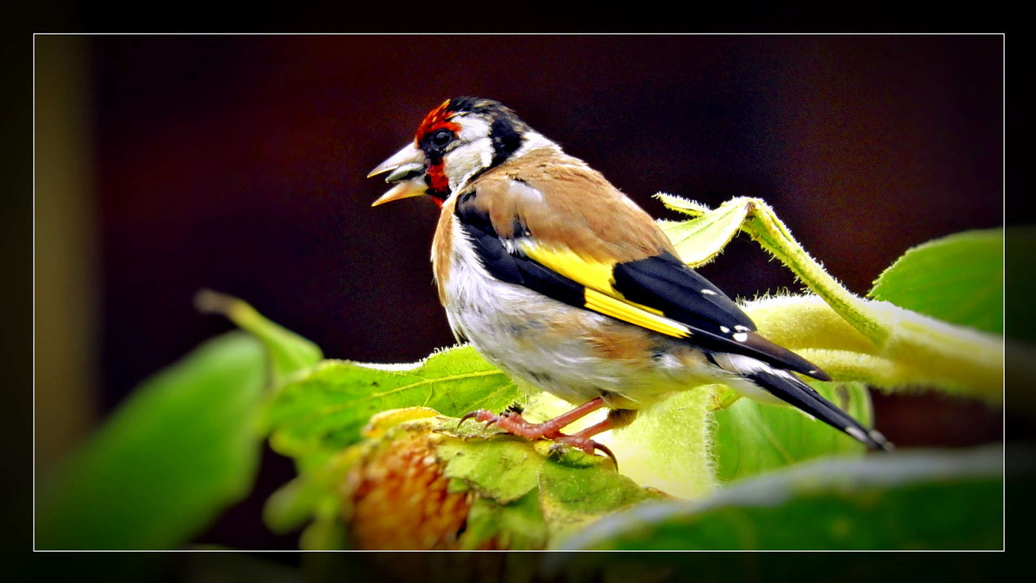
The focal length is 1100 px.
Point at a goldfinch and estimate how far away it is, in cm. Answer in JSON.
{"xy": [576, 279], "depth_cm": 24.6}
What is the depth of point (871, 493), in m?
0.162
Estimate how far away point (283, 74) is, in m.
0.291
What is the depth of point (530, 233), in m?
0.254
